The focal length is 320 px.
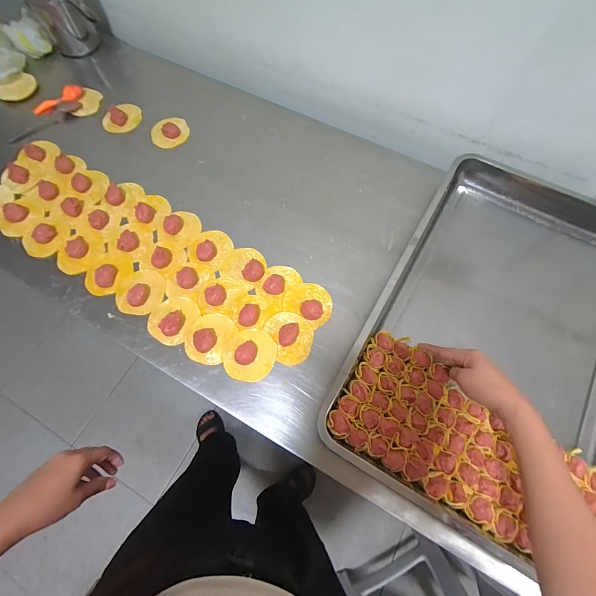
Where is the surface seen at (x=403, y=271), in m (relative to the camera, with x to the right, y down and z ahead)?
(0.173, -0.044, 0.521)

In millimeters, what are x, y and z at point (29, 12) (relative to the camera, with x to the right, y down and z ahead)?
(-611, -649, 724)

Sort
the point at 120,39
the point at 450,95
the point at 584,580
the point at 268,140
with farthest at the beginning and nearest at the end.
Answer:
the point at 120,39 > the point at 268,140 > the point at 450,95 > the point at 584,580

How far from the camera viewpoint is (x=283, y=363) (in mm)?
514

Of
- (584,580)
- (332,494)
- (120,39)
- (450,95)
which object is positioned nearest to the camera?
(584,580)

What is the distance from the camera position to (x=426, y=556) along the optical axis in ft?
3.032

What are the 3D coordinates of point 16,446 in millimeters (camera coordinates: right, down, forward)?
(-1005, 532, 1140)

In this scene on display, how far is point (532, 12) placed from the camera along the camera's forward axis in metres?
0.472

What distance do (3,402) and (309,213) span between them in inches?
54.65

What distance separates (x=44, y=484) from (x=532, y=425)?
540 mm

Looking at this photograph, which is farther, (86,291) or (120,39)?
(120,39)

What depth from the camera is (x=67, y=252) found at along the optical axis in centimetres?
57.3

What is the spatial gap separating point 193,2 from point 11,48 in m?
0.423

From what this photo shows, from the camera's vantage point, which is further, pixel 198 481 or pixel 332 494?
pixel 332 494

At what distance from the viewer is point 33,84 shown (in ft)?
2.377

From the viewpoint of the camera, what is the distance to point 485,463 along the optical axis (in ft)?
1.420

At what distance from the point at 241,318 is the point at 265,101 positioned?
541mm

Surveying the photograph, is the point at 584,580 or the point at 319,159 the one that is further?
the point at 319,159

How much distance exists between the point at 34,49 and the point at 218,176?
1.816 feet

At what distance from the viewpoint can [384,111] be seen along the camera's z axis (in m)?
0.663

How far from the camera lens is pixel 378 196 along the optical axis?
2.046 feet

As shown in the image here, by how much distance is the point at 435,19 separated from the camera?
0.550m

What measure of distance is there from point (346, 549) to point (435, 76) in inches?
52.95
